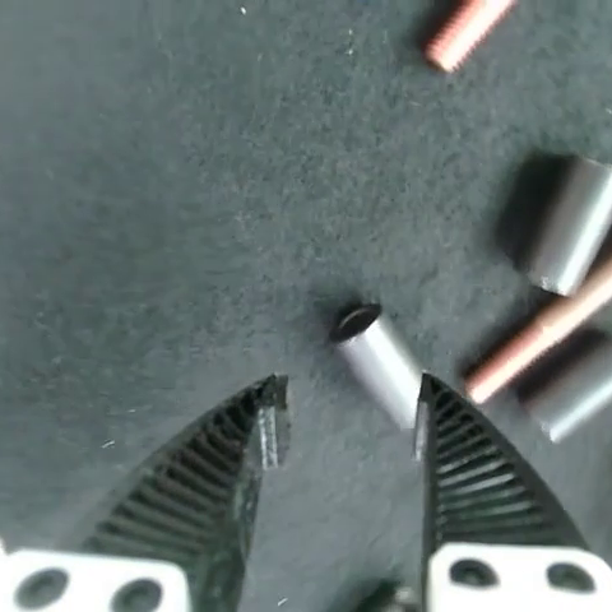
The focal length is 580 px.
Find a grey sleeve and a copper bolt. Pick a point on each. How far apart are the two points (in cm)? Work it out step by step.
Grey sleeve: at (376, 364), depth ≈ 16.6 cm
Copper bolt: at (574, 300), depth ≈ 17.3 cm
Difference in the image plane ≈ 6.2 cm
Depth difference = 17.3 - 16.6 = 0.7 cm
Distance = √(difference in the image plane² + depth difference²) = √(6.2² + 0.7²) = 6.2 cm
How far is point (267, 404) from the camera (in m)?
0.120
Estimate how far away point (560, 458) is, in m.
0.206
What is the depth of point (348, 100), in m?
0.155
